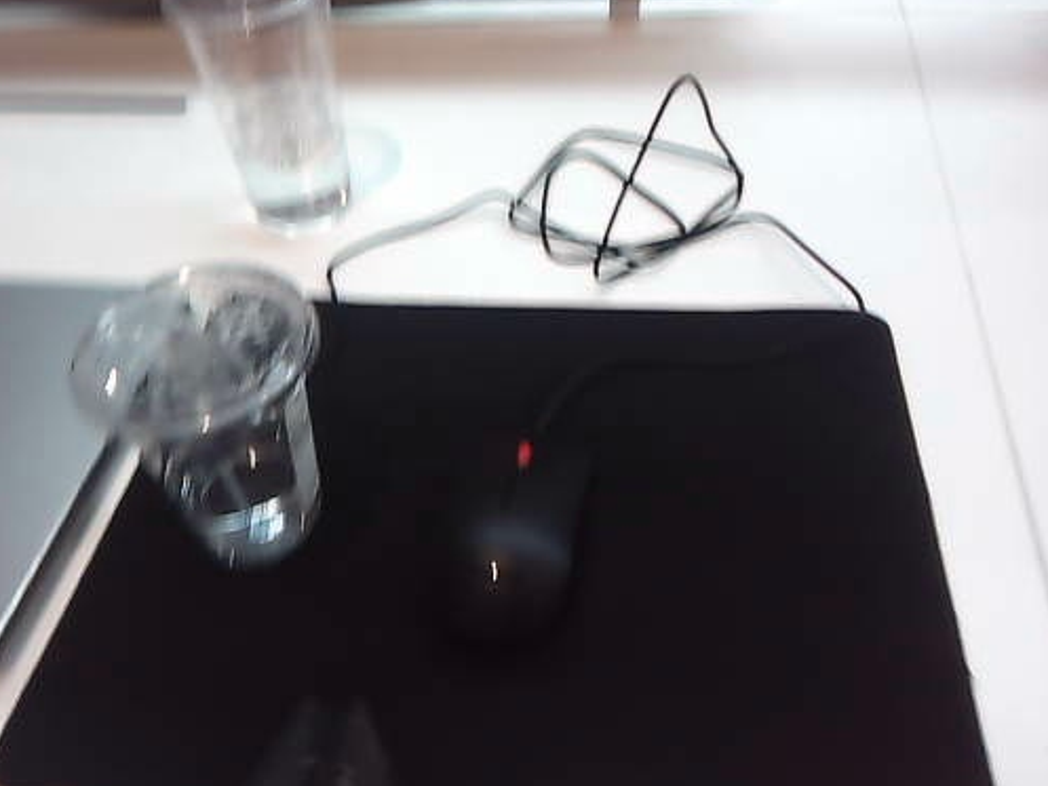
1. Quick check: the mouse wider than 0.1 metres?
no
